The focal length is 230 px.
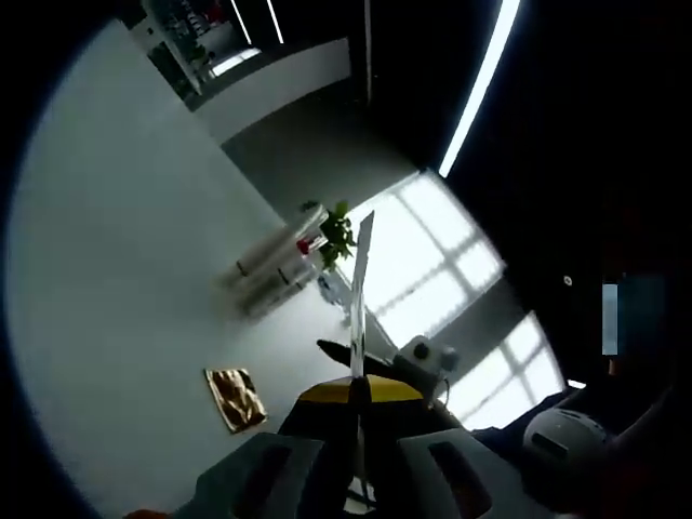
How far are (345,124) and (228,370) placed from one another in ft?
11.23

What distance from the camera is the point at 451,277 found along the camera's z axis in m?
2.57

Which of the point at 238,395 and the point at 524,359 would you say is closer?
the point at 238,395

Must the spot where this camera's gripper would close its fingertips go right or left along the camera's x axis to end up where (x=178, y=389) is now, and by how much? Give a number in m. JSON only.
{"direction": "left", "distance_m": 0.130}

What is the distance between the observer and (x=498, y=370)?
2.32 metres

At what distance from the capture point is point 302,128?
2.76 metres

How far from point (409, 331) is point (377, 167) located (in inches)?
80.02

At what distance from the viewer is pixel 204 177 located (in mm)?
446

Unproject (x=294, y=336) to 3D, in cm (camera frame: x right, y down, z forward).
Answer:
(-12.7, 12.9, 44.2)

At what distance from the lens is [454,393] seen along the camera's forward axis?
2.28 metres

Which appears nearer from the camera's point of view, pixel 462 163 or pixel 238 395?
pixel 238 395

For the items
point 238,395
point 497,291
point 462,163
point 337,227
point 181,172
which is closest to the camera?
point 238,395

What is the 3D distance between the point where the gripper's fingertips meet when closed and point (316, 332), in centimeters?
52.4

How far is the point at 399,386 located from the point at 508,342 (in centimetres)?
310.5

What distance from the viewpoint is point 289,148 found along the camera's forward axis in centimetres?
268.3

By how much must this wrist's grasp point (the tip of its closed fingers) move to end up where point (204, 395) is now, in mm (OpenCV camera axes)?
(-123, 50, 14)

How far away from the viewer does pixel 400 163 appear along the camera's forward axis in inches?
106.45

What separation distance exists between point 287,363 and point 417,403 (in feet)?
0.98

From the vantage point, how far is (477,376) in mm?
2312

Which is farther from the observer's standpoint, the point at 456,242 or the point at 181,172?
the point at 456,242

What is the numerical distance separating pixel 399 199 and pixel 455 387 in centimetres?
238.5

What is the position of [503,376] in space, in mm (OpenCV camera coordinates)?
(1885, 1332, 2296)

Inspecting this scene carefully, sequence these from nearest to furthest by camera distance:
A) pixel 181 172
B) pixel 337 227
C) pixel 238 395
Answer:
pixel 238 395 → pixel 181 172 → pixel 337 227

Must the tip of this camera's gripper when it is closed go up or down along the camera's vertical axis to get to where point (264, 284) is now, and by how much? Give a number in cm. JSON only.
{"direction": "up", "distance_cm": 3.4}

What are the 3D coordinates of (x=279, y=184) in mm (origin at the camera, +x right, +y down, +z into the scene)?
(-971, -1114, 2606)

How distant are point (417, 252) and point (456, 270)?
0.54m

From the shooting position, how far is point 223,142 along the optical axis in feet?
6.99
